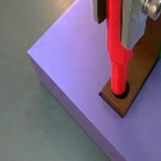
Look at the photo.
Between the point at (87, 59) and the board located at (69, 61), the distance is 2 centimetres.
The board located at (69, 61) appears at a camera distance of 24 centimetres.
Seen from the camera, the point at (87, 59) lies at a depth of 24 centimetres.
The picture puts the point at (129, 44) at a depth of 14 centimetres.
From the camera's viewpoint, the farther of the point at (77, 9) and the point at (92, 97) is the point at (77, 9).
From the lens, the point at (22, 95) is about 30 centimetres away.
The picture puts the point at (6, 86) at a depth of 30 centimetres.
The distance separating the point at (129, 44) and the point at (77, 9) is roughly 15 centimetres.
